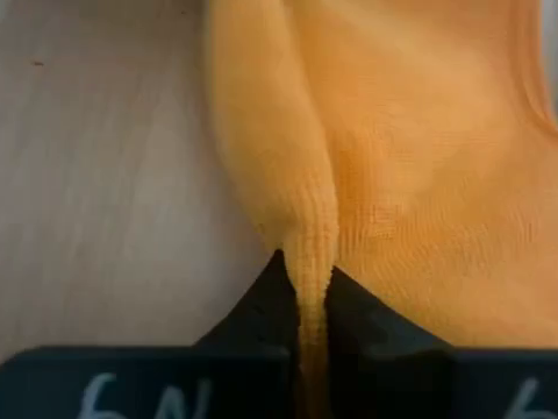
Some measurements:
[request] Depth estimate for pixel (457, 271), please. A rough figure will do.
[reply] 0.13m
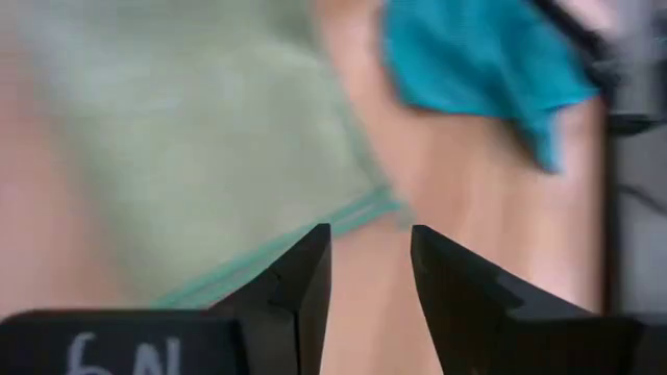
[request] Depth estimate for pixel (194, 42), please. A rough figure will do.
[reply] 0.24m
